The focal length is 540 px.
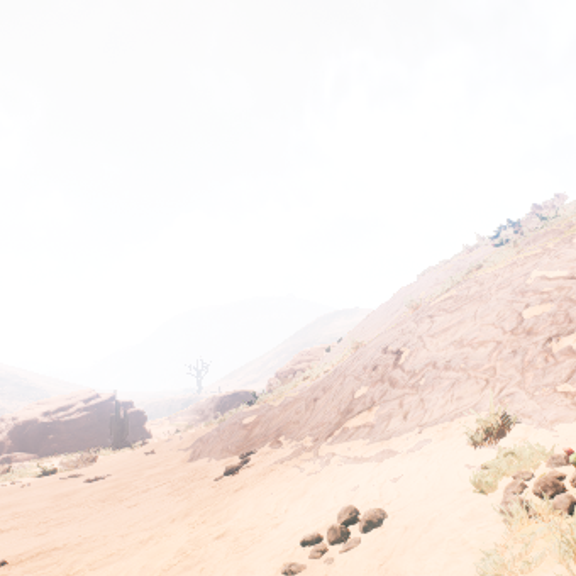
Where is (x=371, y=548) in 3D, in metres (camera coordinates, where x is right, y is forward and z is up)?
(0.61, 3.73, -1.86)

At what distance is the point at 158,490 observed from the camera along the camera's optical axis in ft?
34.2

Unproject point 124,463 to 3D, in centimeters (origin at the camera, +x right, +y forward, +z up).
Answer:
(-477, 1680, -534)

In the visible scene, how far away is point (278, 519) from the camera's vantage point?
5.26 m

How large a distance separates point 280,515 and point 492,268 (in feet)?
20.7

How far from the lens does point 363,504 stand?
185 inches

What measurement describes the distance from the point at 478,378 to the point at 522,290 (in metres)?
2.03

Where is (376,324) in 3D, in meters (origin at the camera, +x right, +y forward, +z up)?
(2.88, 16.72, -1.20)

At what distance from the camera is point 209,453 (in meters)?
14.2

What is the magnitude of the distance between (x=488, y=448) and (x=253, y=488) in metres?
3.50

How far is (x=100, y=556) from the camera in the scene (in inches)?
235

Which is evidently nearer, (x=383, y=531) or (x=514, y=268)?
(x=383, y=531)

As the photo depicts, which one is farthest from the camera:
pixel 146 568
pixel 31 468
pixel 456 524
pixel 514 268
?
pixel 31 468

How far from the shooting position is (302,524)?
15.8 ft

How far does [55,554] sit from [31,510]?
4.99m

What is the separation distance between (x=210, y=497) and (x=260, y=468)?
34.3 inches

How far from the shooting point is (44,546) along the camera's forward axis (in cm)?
727

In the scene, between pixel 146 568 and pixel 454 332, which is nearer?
pixel 146 568

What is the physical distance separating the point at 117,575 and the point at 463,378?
4.26m

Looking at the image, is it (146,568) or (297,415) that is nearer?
(146,568)

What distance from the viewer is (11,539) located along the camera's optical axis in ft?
27.1

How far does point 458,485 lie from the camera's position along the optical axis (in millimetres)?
4130

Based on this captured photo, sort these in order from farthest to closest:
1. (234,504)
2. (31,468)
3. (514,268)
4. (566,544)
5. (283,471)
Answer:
(31,468)
(514,268)
(283,471)
(234,504)
(566,544)
